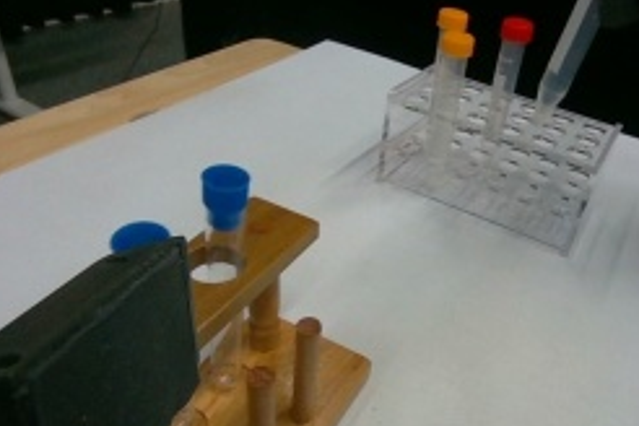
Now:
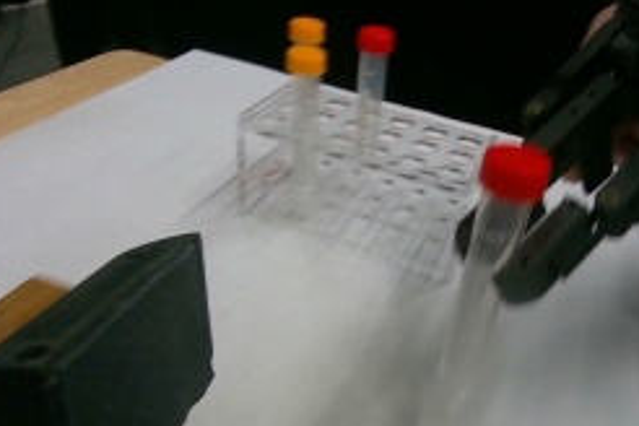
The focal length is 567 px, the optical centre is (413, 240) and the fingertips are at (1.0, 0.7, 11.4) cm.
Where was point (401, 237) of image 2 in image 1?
[524, 211]
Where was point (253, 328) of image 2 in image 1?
[393, 277]
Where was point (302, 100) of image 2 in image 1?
[444, 80]
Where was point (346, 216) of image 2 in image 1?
[474, 189]
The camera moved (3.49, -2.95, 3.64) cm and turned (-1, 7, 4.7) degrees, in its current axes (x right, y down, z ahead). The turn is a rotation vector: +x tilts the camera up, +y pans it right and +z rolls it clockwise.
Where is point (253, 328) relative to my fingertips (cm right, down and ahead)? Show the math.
In image 1: (393, 277)
Lens distortion: small
Corrected for the turn = (393, 277) rotated by (1, -7, -4.7) degrees = (326, 272)
Disparity in x = 326 - 253 = 73 px
Pixels from centre = 326 - 413 = -87 px
Depth = (focal length * move right - pixels from centre * move ahead) / disparity = (567 * 3.49 - (-87) * 3.64) / 73 = (1978.83 - (-316.68)) / 73 = 2295.51 / 73 = 31.4 cm
Right of the camera = (x - centre x) * depth / focal length = (253 - 413) * 31.4 / 567 = -8.9 cm
Down from the camera = (y - centre y) * depth / focal length = (328 - 240) * 31.4 / 567 = 4.9 cm
From the fingertips = (right, down, depth) - fingertips = (-8.9, 4.9, 31.4) - (1.0, 0.7, 11.4) = (-9.9, 4.2, 20.0) cm
Is that point where the fingertips would close? no
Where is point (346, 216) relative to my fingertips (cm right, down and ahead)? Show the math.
In image 1: (474, 189)
Lens distortion: small
Corrected for the turn = (474, 189) rotated by (1, -7, -4.7) degrees = (400, 177)
Disparity in x = 400 - 346 = 54 px
Pixels from centre = 400 - 413 = -13 px
Depth = (focal length * move right - pixels from centre * move ahead) / disparity = (567 * 3.49 - (-13) * 3.64) / 54 = (1978.83 - (-47.32)) / 54 = 2026.15 / 54 = 37.5 cm
Right of the camera = (x - centre x) * depth / focal length = (346 - 413) * 37.5 / 567 = -4.4 cm
Down from the camera = (y - centre y) * depth / focal length = (216 - 240) * 37.5 / 567 = -1.6 cm
From the fingertips = (right, down, depth) - fingertips = (-4.4, -1.6, 37.5) - (1.0, 0.7, 11.4) = (-5.4, -2.3, 26.1) cm
Is that point where the fingertips would close? no
